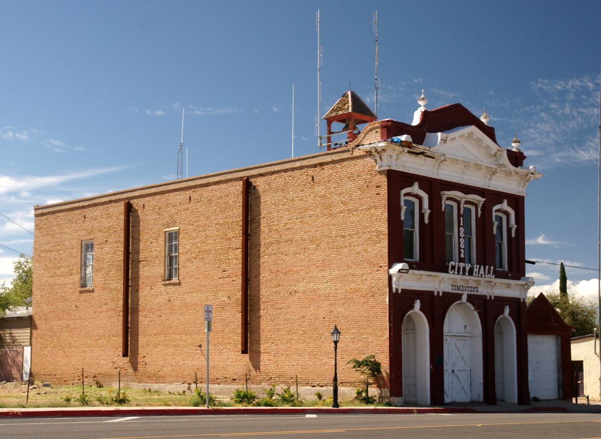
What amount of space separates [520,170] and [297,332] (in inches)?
448

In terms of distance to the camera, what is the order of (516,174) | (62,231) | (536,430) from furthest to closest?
(62,231), (516,174), (536,430)

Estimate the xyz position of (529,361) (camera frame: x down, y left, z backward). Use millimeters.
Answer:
(6187, -9943, -38062)

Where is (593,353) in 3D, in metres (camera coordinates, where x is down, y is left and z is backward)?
(7.26, -15.83, -47.28)

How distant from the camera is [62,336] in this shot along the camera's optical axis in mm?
41469

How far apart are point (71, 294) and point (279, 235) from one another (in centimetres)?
1303

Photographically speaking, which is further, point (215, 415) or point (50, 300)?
point (50, 300)

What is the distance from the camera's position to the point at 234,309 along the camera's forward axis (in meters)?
34.8

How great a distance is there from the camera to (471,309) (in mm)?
33469

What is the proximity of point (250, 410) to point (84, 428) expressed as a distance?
27.2ft

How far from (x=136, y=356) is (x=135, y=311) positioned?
1952 mm

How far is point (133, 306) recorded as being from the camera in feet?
127

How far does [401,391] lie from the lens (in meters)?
29.9

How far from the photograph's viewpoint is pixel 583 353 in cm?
4766

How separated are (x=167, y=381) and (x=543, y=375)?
16422mm

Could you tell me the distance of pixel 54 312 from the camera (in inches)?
1657

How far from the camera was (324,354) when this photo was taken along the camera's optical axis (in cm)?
3167

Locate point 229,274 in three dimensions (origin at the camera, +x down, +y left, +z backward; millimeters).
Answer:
(2223, 2850, -35125)

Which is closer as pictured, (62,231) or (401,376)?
(401,376)

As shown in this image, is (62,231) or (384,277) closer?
(384,277)

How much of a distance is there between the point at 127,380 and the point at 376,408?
14.2 metres

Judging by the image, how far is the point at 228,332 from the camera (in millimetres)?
34875

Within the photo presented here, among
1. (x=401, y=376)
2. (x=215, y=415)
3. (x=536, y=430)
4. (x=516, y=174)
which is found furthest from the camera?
(x=516, y=174)
